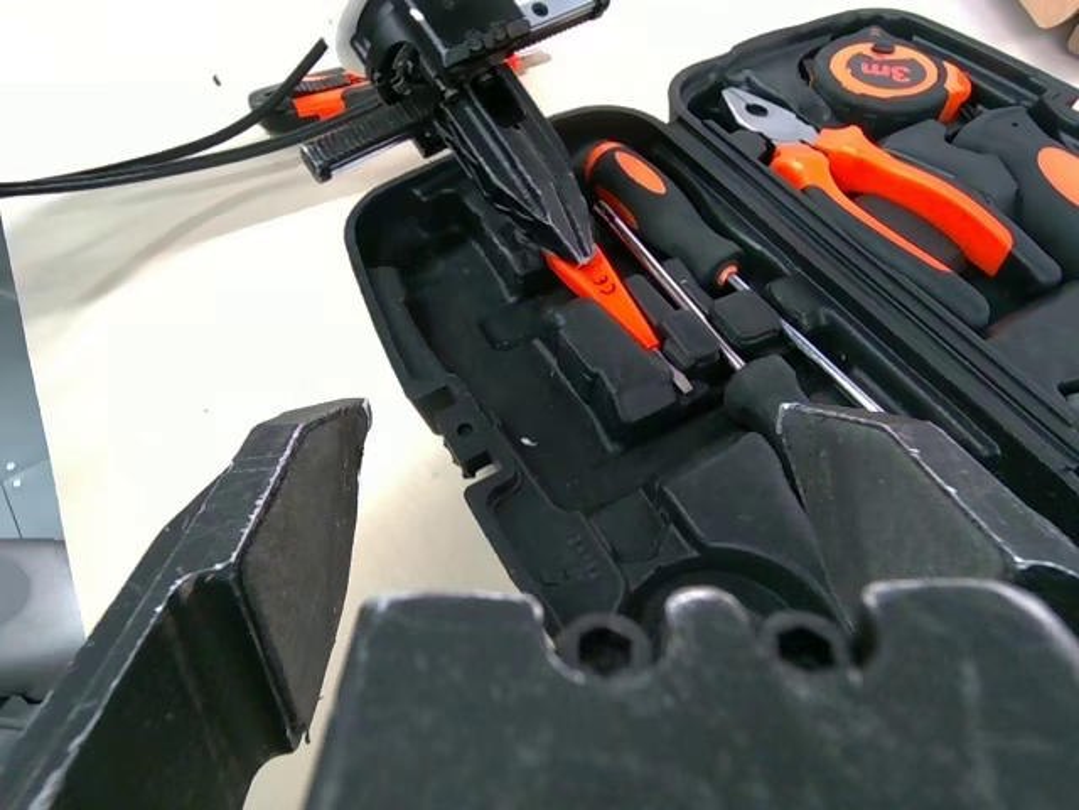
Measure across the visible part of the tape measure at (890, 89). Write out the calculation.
Physical size ≈ 6.3 cm
Endpoints: (818, 53), (949, 119)
Size in the image = √((949 − 818)² + (119 − 53)²) = 147 px
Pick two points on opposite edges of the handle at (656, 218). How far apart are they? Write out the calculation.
Physical size ≈ 2.3 cm
Endpoints: (640, 235), (682, 191)
Size in the image = √((682 − 640)² + (235 − 191)²) = 61 px
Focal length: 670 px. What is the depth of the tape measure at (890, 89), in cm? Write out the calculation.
Distance from the camera = focal length × physical size ÷ size in the image = 670 × 6.3 ÷ 147 = 28.7 cm
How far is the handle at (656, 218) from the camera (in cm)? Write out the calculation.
Distance from the camera = focal length × physical size ÷ size in the image = 670 × 2.3 ÷ 61 = 25.3 cm
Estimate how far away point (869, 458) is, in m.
0.080
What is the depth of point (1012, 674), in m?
0.047
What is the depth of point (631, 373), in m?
0.211
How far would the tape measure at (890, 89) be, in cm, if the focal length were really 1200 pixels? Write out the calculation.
Distance from the camera = focal length × physical size ÷ size in the image = 1200 × 6.3 ÷ 147 = 51.4 cm
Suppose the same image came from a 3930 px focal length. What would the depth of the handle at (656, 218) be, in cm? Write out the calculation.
Distance from the camera = focal length × physical size ÷ size in the image = 3930 × 2.3 ÷ 61 = 148.2 cm
